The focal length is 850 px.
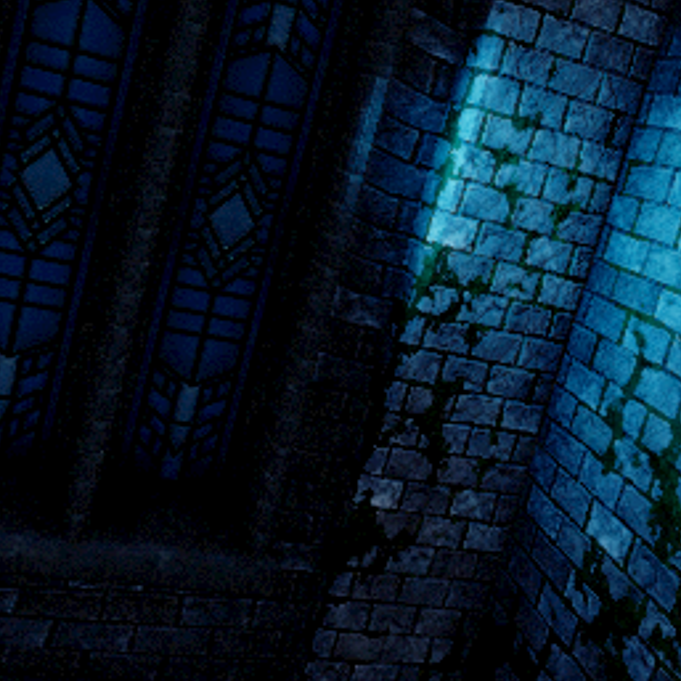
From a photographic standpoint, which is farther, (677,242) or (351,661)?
(351,661)

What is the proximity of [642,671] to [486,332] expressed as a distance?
1760 mm

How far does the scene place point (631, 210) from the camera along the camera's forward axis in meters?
4.55

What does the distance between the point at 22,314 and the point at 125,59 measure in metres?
1.47

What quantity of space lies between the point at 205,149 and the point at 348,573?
2471mm

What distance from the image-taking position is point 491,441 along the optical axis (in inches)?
190

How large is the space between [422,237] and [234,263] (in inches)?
43.4

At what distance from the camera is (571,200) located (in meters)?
4.50

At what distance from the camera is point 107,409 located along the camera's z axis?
441cm

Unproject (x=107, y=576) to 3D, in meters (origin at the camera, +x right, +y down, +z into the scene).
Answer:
(-1.22, 1.21, 4.68)

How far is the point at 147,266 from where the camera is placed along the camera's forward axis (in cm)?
426

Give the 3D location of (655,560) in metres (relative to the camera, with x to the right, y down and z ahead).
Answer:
(1.46, 0.99, 4.01)

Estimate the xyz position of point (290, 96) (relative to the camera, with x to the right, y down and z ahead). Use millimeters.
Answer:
(-275, -1374, 4597)

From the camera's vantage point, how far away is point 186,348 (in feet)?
16.1

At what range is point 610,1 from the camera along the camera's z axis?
13.8ft

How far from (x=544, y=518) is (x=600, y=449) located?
2.04 feet

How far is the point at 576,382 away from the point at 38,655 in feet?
10.9

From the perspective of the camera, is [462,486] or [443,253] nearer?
[443,253]

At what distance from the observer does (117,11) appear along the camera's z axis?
14.0 feet

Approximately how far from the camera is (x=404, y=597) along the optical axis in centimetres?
501
